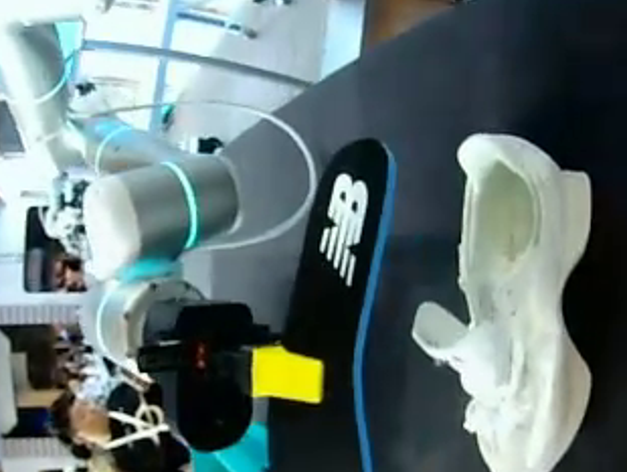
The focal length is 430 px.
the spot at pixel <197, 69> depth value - 411 cm.
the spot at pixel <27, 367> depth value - 519 cm.
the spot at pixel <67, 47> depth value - 125 cm.
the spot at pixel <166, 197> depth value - 41 cm.
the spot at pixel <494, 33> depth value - 42 cm.
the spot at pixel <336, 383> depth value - 20 cm.
